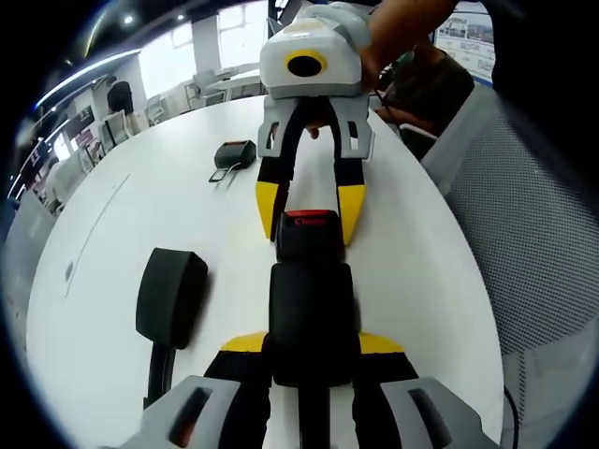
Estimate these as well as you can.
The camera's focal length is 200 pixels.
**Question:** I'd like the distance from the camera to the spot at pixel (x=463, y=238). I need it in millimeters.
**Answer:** 168mm.

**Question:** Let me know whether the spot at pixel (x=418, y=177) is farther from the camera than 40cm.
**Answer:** Nope.

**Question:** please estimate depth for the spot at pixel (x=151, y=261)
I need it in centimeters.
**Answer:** 12.2cm.

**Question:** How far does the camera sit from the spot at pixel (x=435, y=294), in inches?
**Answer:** 5.3in.

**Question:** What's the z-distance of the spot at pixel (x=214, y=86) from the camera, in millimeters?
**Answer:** 1352mm.

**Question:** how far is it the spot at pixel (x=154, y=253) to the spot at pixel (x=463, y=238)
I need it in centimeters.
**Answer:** 29.9cm.

